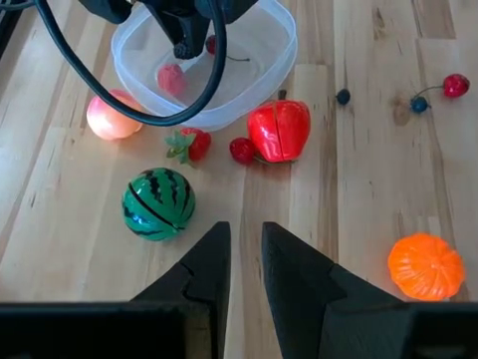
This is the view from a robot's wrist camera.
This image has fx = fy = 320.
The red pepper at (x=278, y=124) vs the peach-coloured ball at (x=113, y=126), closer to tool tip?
red pepper
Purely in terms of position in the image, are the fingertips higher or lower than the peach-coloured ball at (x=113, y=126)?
lower
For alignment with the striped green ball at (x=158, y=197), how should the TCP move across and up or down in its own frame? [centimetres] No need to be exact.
left by 6, then down by 4
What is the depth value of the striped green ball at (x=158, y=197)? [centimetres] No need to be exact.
25
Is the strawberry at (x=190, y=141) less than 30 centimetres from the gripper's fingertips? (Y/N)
Y
